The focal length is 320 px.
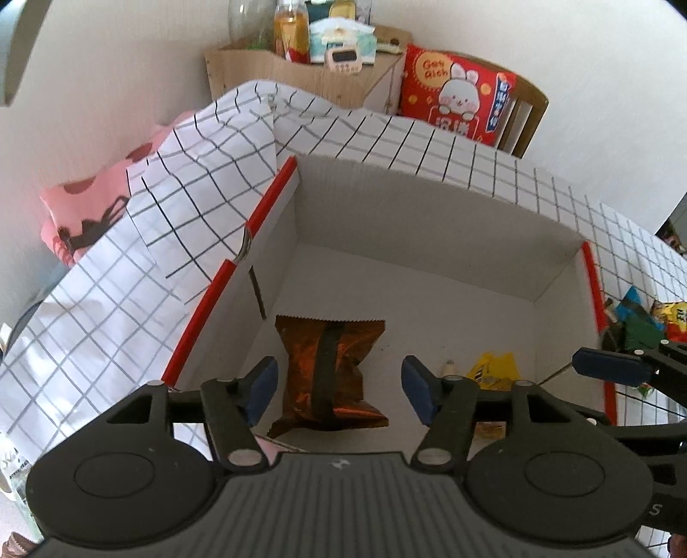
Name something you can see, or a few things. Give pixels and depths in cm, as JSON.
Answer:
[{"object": "white cardboard box", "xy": [430, 223], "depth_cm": 27.7}, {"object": "pink cloth", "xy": [82, 210], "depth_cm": 33.2}, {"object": "yellow candy packet", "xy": [492, 371], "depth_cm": 22.9}, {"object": "orange-brown snack bag", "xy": [329, 369], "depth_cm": 21.3}]

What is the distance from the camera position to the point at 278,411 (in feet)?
0.793

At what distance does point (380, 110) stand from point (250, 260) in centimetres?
66.6

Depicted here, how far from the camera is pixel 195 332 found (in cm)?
16.4

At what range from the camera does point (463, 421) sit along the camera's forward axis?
7.2 centimetres

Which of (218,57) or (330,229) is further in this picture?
(218,57)

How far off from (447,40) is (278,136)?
0.805m

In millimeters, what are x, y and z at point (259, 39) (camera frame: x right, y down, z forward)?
(-160, -490, 487)

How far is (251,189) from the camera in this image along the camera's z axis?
0.382m

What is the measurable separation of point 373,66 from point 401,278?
1.891 ft

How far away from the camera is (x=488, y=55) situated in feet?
2.490

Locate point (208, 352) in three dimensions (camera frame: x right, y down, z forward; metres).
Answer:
(-0.080, 0.040, 0.181)

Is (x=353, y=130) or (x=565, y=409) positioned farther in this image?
(x=353, y=130)

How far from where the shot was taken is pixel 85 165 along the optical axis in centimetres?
36.7

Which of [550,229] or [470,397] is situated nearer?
[470,397]

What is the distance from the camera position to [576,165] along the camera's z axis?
2.974ft

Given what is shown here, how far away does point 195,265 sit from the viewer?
0.317 metres

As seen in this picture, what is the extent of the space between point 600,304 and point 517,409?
0.201m
